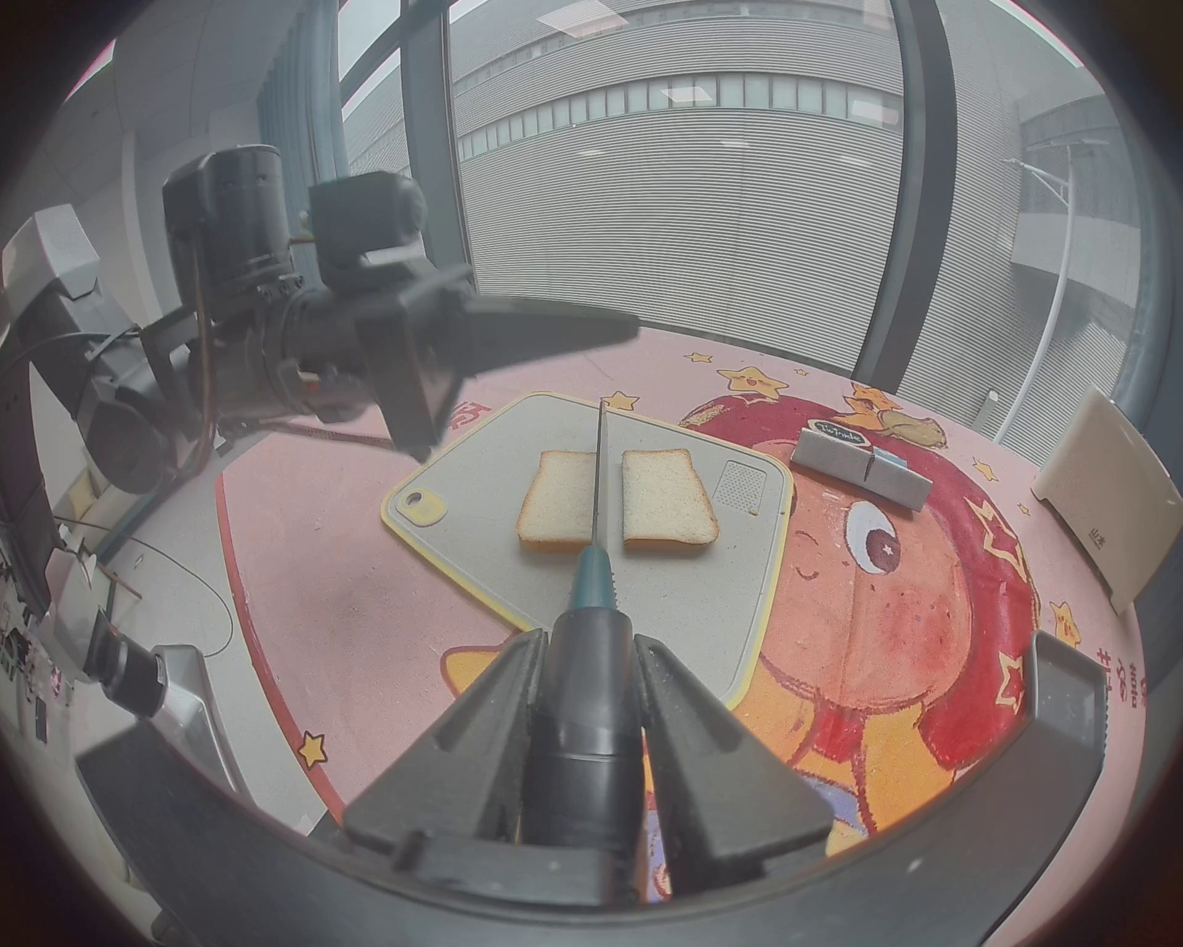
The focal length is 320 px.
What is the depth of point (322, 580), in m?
0.17
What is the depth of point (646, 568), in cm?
17.4
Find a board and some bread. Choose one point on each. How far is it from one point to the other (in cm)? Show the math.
Board: at (703, 603), depth: about 15.6 cm
Bread: at (666, 496), depth: about 20.0 cm
Difference across the image: about 5.5 cm
Depth difference = 20.0 - 15.6 = 4.4 cm
Total distance = sqrt(difference across the image^2 + depth difference^2) = sqrt(5.5^2 + 4.4^2) = 7.0 cm
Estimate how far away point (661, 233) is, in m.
0.70
